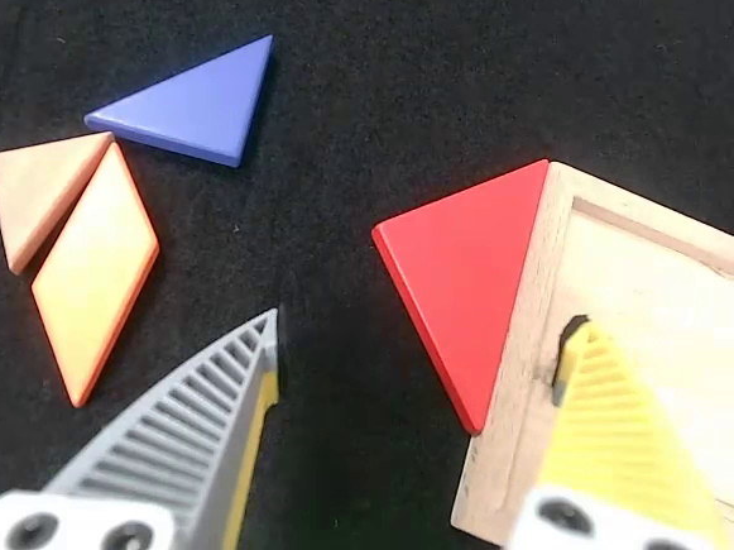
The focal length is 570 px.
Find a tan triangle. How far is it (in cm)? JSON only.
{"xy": [37, 183], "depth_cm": 16.6}
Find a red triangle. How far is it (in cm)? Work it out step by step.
Location: (464, 273)
Endpoints: (385, 266), (514, 299)
Apparent size = √((514 − 385)² + (299 − 266)²) = 133 px
True size ≈ 4.0 cm
Depth = focal length × true size / apparent size = 570 × 4.0 / 133 = 17.1 cm
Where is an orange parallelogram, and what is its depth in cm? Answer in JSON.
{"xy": [94, 264], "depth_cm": 16.1}
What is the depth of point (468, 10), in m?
0.225
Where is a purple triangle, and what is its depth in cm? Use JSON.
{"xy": [196, 109], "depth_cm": 18.4}
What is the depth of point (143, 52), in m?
0.195
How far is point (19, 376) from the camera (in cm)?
15.5
